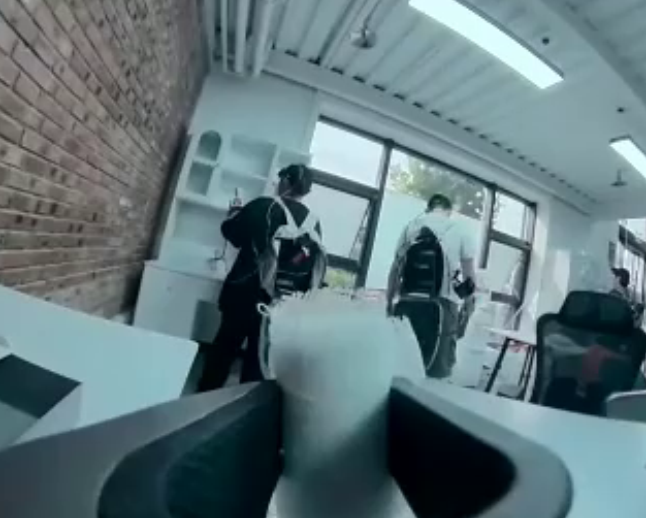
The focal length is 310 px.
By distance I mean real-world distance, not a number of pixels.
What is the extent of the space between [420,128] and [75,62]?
10.460 feet

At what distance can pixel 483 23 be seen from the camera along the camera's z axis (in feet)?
4.412

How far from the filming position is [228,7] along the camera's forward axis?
168.5 centimetres

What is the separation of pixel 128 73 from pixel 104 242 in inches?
33.71

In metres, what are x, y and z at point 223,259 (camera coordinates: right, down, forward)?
(-0.824, 0.006, 2.536)

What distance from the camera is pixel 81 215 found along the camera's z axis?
1126mm

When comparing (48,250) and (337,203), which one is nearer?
(48,250)

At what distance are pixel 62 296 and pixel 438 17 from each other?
2357 millimetres

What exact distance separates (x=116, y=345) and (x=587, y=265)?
199.54 inches

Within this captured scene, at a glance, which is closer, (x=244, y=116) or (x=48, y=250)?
(x=48, y=250)

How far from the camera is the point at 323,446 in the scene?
8.7 cm

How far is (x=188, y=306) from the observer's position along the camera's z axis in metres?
2.053

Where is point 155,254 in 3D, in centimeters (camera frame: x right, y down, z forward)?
(-137.7, -1.8, 240.5)

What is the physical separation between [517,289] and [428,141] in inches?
99.10

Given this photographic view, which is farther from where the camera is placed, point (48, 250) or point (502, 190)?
point (502, 190)

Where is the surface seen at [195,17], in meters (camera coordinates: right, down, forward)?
(-0.851, -1.558, 1.612)

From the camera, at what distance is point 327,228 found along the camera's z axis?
332.3 centimetres

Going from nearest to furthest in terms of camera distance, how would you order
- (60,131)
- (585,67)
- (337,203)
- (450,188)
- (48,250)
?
1. (60,131)
2. (48,250)
3. (585,67)
4. (337,203)
5. (450,188)

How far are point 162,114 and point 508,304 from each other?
4.583 meters

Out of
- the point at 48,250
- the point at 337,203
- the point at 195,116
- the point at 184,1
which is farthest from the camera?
the point at 337,203

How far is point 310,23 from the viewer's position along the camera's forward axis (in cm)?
219.2

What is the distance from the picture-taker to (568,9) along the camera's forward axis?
4.170 feet

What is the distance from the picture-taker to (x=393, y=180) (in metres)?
3.485
